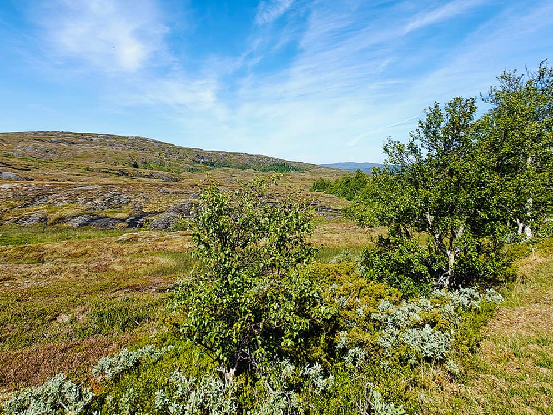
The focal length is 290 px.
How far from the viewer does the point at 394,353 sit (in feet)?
40.6

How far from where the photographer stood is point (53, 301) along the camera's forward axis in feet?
76.3

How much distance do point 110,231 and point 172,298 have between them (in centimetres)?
6270

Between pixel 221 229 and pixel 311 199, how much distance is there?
510 centimetres

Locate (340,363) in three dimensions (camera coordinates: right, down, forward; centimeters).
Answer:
(279, 670, 1214)

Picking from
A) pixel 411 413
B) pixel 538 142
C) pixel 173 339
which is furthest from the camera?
pixel 538 142

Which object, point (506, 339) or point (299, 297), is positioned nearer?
point (299, 297)

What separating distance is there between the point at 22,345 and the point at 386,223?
79.5ft

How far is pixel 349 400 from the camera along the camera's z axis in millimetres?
10412

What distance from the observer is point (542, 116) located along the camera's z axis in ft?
92.8

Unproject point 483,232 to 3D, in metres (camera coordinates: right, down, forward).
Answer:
(14.18, 1.74, 19.10)

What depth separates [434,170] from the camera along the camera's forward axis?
19.8m

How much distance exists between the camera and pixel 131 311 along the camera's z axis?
2216 cm

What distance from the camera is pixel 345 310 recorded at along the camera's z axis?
16437mm

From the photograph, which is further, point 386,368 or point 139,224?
point 139,224

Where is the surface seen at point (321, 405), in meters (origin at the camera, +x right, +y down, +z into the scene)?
(1.65, 7.07, 10.10)

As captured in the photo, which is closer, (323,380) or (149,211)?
(323,380)

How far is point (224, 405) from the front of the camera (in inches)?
383

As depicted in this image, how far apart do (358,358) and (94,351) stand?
1386cm

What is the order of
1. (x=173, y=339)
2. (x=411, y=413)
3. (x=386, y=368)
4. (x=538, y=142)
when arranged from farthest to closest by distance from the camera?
(x=538, y=142)
(x=173, y=339)
(x=386, y=368)
(x=411, y=413)

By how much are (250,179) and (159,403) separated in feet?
30.4

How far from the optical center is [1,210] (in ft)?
238

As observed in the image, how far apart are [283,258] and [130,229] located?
6667cm
